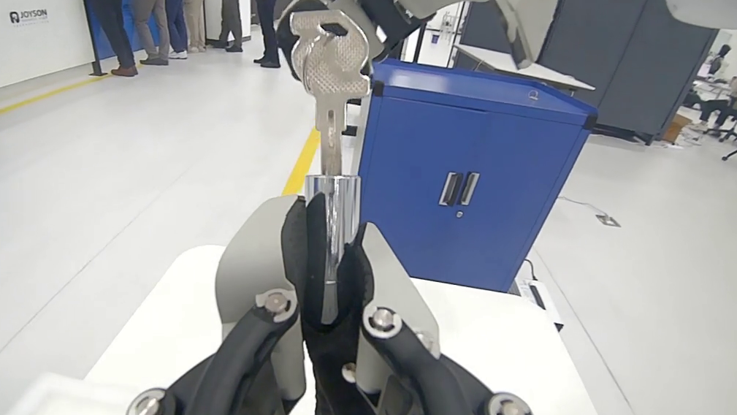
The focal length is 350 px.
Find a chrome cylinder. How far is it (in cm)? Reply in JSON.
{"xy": [342, 191], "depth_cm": 11.1}
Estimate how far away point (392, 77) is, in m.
1.02
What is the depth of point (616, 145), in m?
3.67
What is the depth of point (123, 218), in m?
1.65
